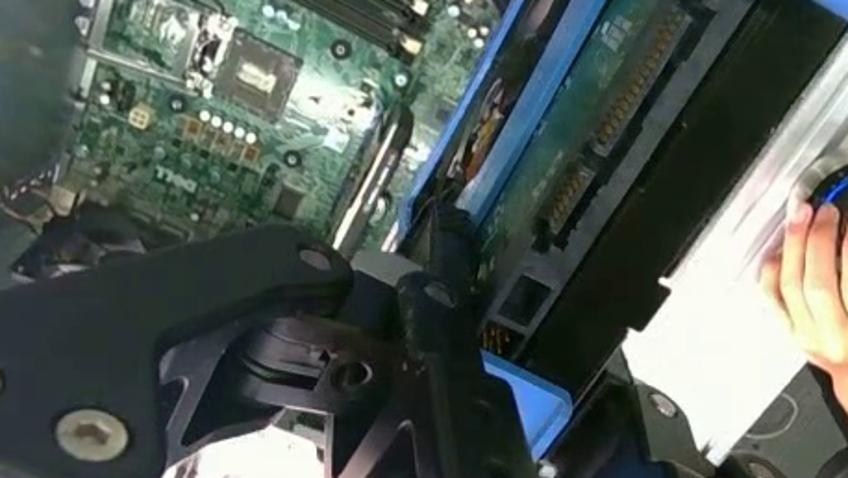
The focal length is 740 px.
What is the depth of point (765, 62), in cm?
10.1
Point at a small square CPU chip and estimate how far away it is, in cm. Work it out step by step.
Pixel: (256, 76)
Endpoints: (223, 61), (289, 91)
Size in pixels = sqrt((289 - 223)^2 + (91 - 61)^2) = 72 px
Physical size ≈ 4.1 cm
Depth = focal length * physical size / size in pixels = 740 * 4.1 / 72 = 42.1 cm
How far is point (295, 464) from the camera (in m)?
0.61
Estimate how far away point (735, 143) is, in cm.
10.7
